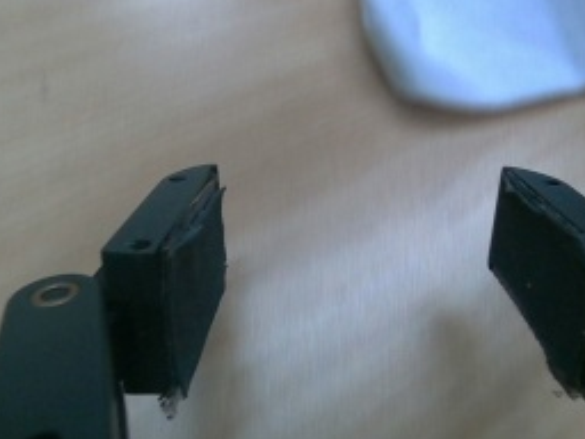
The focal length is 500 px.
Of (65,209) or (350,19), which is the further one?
(350,19)

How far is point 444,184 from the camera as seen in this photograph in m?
0.133

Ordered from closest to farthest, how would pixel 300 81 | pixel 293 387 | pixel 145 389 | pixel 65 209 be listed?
pixel 145 389, pixel 293 387, pixel 65 209, pixel 300 81

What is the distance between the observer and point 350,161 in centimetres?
13.6

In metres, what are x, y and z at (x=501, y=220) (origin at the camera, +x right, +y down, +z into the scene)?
(0.043, 0.000, 0.098)

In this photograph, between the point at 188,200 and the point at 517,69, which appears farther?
the point at 517,69

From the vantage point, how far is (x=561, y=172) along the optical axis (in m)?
0.134

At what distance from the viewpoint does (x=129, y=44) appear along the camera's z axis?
157mm

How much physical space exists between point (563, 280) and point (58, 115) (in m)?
0.134

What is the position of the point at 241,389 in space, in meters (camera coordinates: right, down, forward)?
(-0.011, 0.037, 0.109)

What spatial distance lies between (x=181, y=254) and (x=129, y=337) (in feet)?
0.047

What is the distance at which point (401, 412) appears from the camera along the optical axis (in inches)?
4.16

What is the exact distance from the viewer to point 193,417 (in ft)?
0.348

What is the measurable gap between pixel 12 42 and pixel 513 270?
15.7 centimetres

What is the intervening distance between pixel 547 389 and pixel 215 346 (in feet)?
0.246

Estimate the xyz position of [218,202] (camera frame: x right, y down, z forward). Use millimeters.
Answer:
(-14, -3, 99)

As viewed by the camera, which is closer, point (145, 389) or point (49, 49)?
point (145, 389)

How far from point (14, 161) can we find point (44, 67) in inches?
1.33

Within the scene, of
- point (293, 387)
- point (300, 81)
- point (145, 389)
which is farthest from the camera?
point (300, 81)

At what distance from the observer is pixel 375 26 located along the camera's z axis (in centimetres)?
14.0

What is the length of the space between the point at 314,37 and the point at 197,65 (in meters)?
0.038

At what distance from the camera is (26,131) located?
141mm

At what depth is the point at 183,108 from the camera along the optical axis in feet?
0.475
